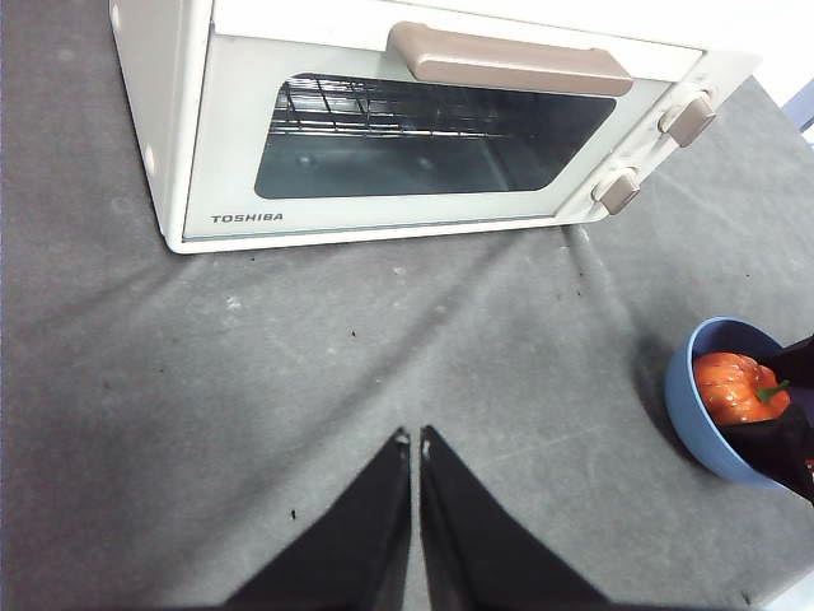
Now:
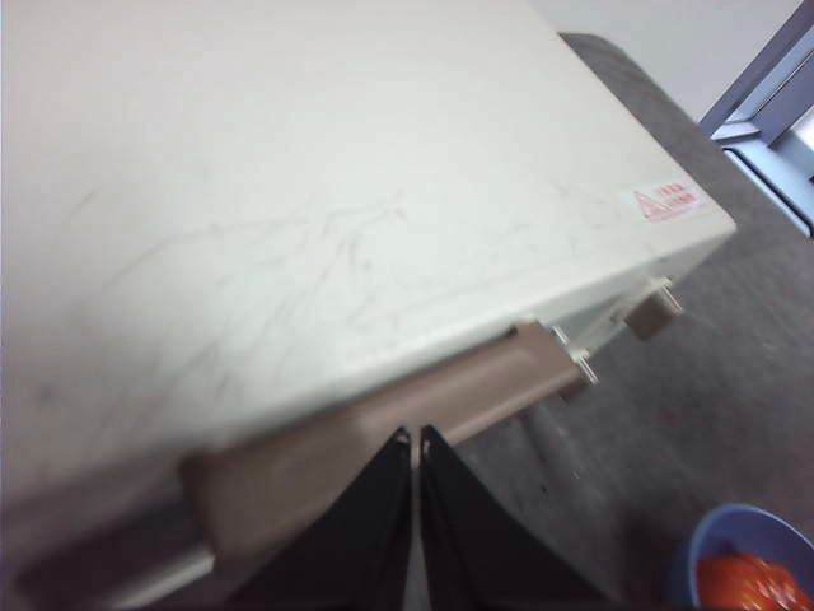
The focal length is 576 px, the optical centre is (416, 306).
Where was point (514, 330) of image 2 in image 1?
[593, 49]
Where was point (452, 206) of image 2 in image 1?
out of view
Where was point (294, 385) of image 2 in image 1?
out of view
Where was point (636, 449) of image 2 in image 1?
[660, 292]
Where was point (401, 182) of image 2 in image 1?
out of view
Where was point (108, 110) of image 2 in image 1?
out of view
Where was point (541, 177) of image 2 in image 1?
out of view
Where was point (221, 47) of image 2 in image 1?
out of view
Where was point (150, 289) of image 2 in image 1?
out of view
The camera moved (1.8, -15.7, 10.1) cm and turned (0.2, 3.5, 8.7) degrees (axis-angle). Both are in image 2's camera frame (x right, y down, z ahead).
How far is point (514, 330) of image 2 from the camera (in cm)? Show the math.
In image 1: (593, 49)
Lens distortion: small
Without the rotation = (593, 49) rotated by (-0.2, -3.5, -8.7) degrees = (515, 34)
Shift in y = 34 − 330 = -296 px
Pixels from centre = 34 − 306 = -272 px
Depth = (focal length × move down − pixels from centre × move ahead) ÷ shift = (576 × (-15.7) − (-272) × 10.1) ÷ (-296) = (-9043.2 − (-2747.2)) ÷ (-296) = -6296 ÷ (-296) = 21.3 cm
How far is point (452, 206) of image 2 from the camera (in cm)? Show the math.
In image 1: out of view, so can't triangulate
Depth by eye ≈ 22.2 cm
